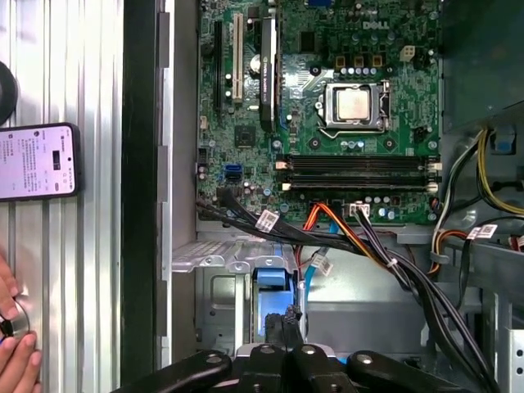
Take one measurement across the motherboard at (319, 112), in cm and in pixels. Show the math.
True size ≈ 24.3 cm
Opposite edges: (200, 112), (439, 112)
Size in pixels = 439 − 200 = 239 px
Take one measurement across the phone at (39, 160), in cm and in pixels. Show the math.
True size ≈ 7.9 cm
Opposite edges: (38, 125), (41, 199)
Size in pixels = √((41 − 38)² + (199 − 125)²) = 74 px
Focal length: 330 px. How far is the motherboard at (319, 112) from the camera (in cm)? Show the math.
Depth = focal length × true size ÷ size in pixels = 330 × 24.3 ÷ 239 = 33.6 cm
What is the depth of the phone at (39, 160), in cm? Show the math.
Depth = focal length × true size ÷ size in pixels = 330 × 7.9 ÷ 74 = 35.2 cm
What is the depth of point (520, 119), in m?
0.28
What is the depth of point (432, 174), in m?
0.31
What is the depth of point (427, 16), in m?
0.33
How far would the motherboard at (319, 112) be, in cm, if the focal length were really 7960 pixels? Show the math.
Depth = focal length × true size ÷ size in pixels = 7960 × 24.3 ÷ 239 = 809.3 cm
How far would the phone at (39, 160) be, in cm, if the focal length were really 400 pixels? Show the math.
Depth = focal length × true size ÷ size in pixels = 400 × 7.9 ÷ 74 = 42.7 cm
